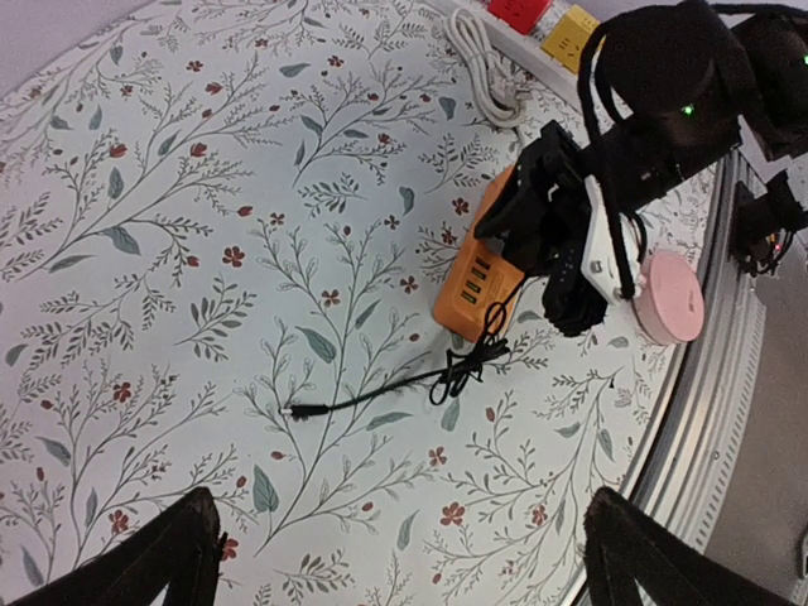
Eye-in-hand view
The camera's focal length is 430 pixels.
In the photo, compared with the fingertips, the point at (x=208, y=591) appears lower.
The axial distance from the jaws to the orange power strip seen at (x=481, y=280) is 22.9 cm.
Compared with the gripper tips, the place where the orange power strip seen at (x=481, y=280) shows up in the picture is higher.
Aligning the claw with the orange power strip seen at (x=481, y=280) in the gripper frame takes 5.9 cm to the right and 3.5 cm down.
